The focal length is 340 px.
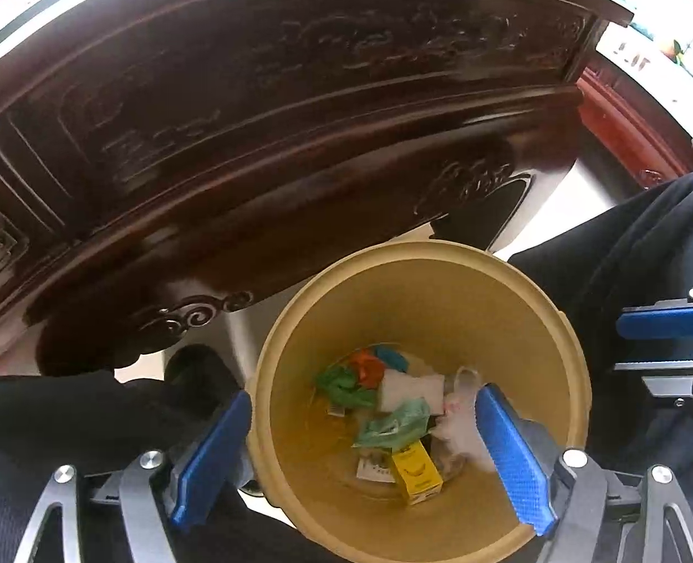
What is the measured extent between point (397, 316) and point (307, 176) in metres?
0.24

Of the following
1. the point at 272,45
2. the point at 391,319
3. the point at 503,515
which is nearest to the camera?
the point at 272,45

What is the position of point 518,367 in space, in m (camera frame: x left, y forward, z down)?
(-0.185, 0.326, 0.091)

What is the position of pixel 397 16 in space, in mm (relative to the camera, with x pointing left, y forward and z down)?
(-25, 146, -148)

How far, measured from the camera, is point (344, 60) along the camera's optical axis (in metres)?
0.16

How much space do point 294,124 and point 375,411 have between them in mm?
372

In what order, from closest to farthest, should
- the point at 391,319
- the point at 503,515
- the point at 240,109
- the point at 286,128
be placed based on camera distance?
the point at 240,109 → the point at 286,128 → the point at 503,515 → the point at 391,319

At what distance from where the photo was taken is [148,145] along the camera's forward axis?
14.6 centimetres

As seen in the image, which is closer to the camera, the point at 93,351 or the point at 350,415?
the point at 93,351

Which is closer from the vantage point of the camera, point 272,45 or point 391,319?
point 272,45

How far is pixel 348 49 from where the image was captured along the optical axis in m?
0.16

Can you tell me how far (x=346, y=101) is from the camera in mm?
193

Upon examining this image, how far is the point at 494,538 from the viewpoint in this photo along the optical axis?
199 millimetres

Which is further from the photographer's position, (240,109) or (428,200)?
(428,200)

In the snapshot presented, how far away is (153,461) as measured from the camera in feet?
0.23

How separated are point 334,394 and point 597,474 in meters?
0.41

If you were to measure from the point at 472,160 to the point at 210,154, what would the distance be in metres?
0.22

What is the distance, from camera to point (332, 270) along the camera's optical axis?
0.929 ft

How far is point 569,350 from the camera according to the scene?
0.26m

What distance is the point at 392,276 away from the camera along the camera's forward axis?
322mm

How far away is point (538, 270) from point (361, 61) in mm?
327

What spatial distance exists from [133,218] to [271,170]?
0.09 meters

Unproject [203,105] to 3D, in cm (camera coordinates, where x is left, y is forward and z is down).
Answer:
(7.3, 14.6, -9.0)
